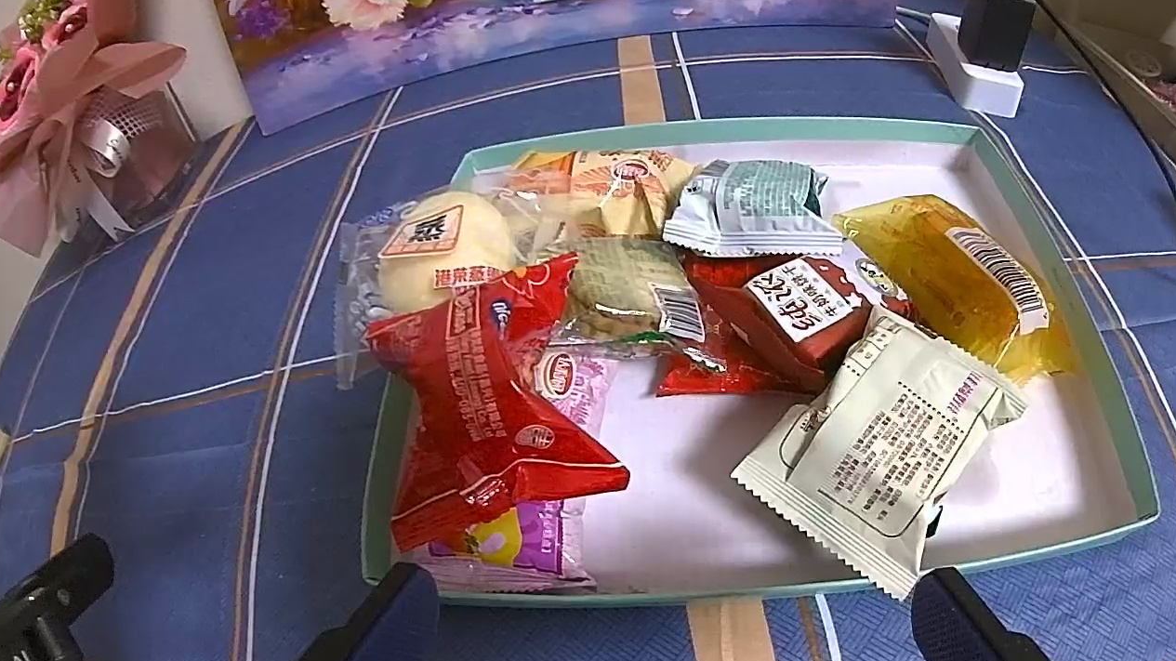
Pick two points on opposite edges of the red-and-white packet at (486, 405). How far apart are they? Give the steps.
Physical size: about 6.1 cm
Edge pixels: (459, 291), (511, 507)
Size in the image = sqrt((511 - 459)^2 + (507 - 291)^2) = 222 px
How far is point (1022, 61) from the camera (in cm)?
37.2
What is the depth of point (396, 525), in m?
0.15
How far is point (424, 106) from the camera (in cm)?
37.9
